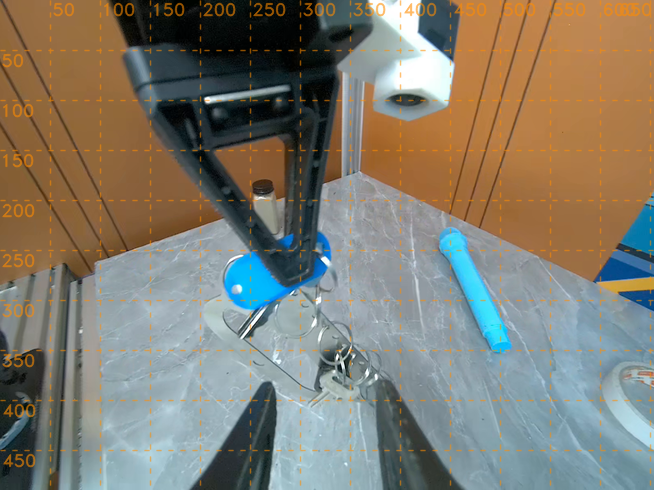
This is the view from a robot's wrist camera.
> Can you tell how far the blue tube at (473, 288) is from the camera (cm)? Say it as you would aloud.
Forty-three centimetres.
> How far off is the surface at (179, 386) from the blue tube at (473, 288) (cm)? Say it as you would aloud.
Forty-three centimetres.
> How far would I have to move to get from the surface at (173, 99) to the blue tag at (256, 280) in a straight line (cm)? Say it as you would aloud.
Seven centimetres.
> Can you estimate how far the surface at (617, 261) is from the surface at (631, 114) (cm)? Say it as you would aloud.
Twenty-one centimetres.
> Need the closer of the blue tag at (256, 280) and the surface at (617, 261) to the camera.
The blue tag at (256, 280).
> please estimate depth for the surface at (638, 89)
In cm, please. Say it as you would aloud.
Thirty-seven centimetres.
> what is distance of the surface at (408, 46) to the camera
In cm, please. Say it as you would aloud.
Twelve centimetres.
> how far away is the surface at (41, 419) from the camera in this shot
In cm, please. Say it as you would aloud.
Thirty-three centimetres.
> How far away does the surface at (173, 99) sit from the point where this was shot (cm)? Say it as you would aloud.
Eight centimetres.
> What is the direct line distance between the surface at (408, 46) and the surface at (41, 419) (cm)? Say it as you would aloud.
Fifty-one centimetres.
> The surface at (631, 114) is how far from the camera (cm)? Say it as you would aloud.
Thirty-eight centimetres.
